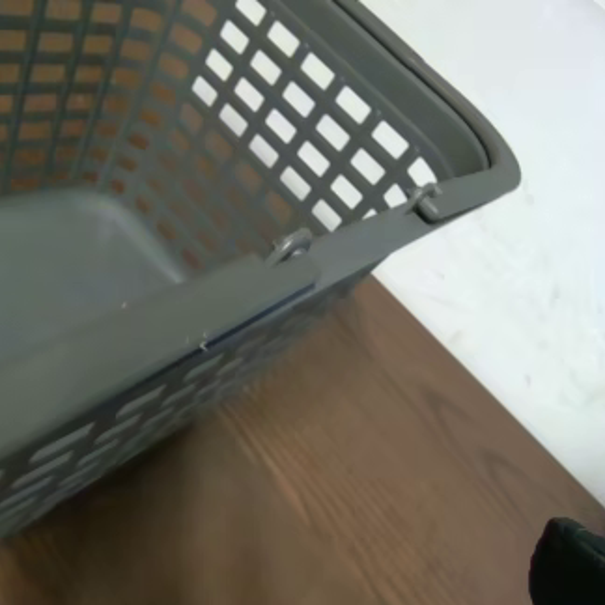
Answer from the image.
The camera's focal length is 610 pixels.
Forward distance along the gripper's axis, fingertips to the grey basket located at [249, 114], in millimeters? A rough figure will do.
400 mm
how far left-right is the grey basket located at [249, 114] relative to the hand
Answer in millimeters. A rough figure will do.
Right by 6 mm
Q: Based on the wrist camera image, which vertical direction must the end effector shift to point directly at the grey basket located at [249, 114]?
Up
